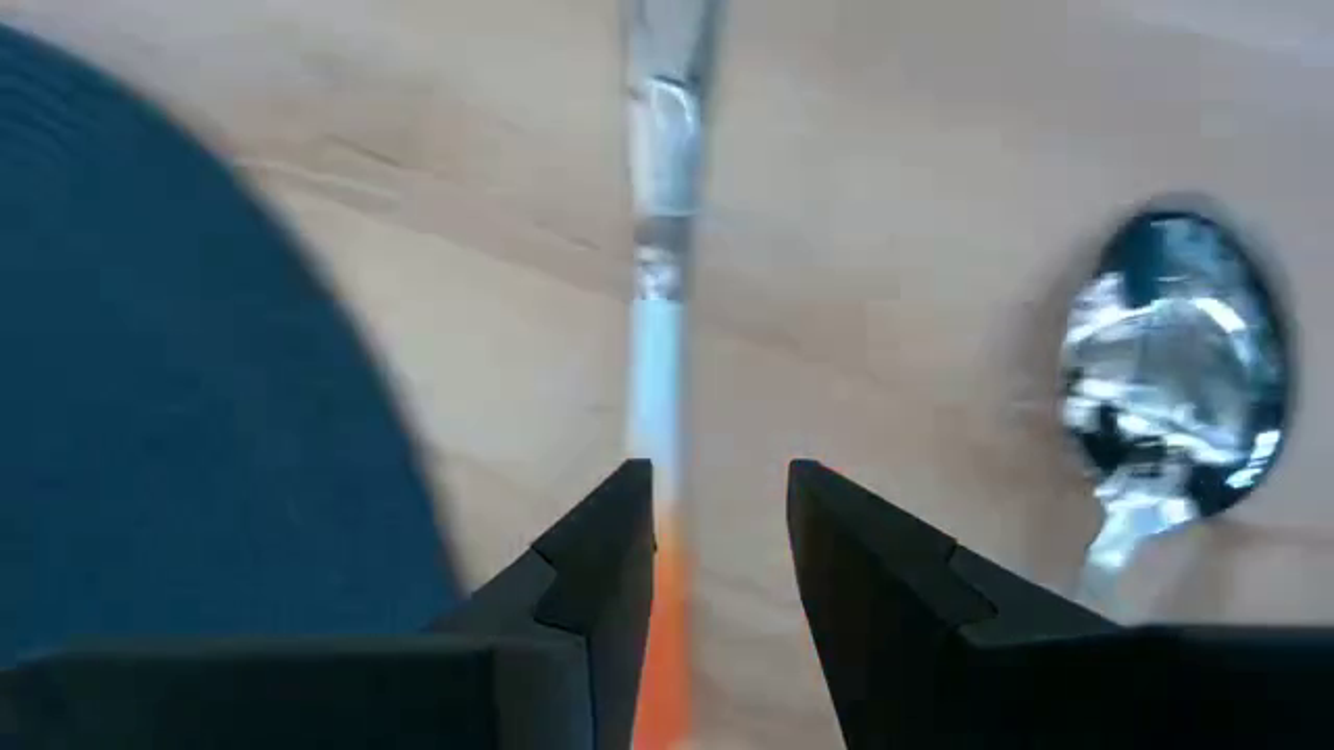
Let me know the length of the spoon bowl at (1168, 386). No need to be exact. Tell me briefly.
The length of the spoon bowl at (1168, 386) is about 6cm.
